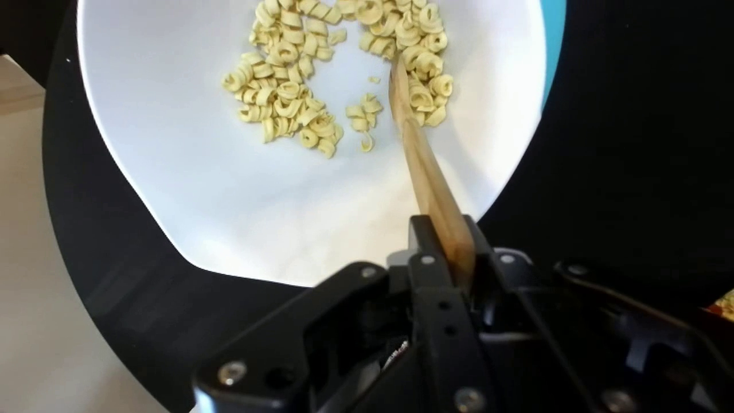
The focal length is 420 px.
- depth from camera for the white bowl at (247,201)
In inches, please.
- Maybe 15.0 in.
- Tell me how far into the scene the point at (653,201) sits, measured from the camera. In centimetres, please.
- Roughly 42.9 cm from the viewpoint.
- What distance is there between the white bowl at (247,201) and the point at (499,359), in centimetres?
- It's about 32.5 cm.
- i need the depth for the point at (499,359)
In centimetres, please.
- Roughly 9.0 cm.
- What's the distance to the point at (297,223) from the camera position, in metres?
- 0.375 m or so.
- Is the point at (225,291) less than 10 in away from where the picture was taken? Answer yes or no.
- no
